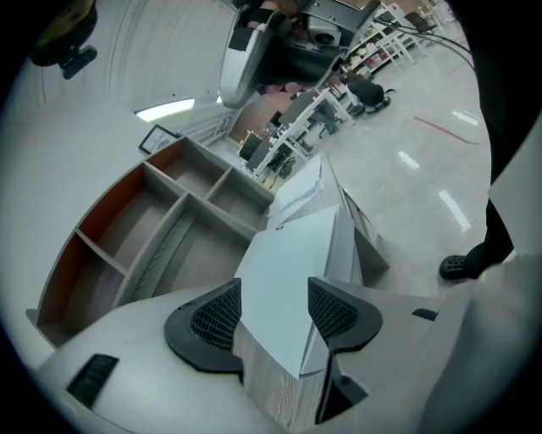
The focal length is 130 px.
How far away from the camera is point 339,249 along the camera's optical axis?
0.526 feet

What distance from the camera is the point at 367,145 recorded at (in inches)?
49.43

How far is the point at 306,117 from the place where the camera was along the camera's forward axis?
2.03 metres

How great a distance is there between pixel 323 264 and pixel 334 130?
315.6cm

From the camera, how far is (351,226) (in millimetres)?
198

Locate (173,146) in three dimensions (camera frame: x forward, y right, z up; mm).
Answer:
(428, -434, 304)

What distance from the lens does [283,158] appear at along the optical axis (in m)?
3.91

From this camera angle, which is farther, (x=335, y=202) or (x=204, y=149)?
(x=204, y=149)

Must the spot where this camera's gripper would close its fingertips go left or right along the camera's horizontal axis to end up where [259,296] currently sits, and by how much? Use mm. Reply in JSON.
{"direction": "left", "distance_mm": 34}

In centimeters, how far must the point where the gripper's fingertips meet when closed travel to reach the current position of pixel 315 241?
9.4

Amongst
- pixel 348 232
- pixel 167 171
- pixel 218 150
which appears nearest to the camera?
pixel 348 232

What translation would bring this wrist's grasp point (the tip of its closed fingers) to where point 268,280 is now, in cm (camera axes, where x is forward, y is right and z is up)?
(11.1, -1.7, -6.4)

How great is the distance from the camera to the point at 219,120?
12.586 ft

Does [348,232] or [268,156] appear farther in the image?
[268,156]

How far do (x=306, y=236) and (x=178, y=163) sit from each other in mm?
693

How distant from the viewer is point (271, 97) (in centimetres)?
393.3

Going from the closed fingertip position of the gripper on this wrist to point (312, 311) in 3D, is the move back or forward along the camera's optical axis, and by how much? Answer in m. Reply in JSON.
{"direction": "back", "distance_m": 0.028}

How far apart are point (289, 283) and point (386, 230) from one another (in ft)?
2.99

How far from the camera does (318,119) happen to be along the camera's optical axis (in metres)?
2.27

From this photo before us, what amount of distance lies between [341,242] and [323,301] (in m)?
0.12

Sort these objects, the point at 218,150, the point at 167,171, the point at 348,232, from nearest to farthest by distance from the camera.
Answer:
the point at 348,232
the point at 167,171
the point at 218,150

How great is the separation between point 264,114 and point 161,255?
5.90m

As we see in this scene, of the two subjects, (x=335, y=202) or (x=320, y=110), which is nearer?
(x=335, y=202)

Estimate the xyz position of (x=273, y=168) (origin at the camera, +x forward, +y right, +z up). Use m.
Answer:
(3.933, 0.012, 1.541)

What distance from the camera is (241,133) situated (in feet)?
16.48

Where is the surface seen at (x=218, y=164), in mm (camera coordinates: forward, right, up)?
(575, -269, 254)

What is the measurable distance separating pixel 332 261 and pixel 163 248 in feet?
1.62
